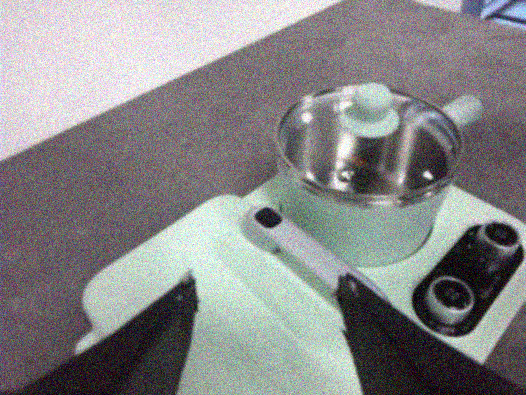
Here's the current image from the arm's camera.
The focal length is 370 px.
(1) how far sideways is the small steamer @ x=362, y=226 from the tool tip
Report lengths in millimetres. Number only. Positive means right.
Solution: 73
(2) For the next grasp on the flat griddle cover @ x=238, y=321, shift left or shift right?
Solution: left
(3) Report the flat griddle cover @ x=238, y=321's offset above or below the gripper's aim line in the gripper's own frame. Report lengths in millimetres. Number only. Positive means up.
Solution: -112
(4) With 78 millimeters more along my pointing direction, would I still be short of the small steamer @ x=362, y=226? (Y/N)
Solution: Y
